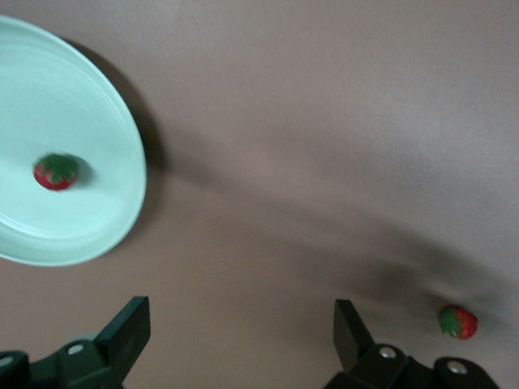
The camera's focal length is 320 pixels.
Is the strawberry near 54,170 right or left of the gripper's fingertips from this viewpoint?
=> left
To get the strawberry near 54,170 onto the pale mint-green round plate near 60,107, is the required image direction down or up?
=> up
Which lateral side of the fingertips, as seen in the photo, is the pale mint-green round plate near 60,107 on?
=> left
Does a 2 inches forward stroke of the gripper leave the fingertips short of the pale mint-green round plate near 60,107? Write 1 for yes and 0 for no.
=> 1
Will moving the gripper forward by 2 inches undershoot the strawberry near 54,170 at the fingertips? Write 1 for yes and 0 for no.
=> 1
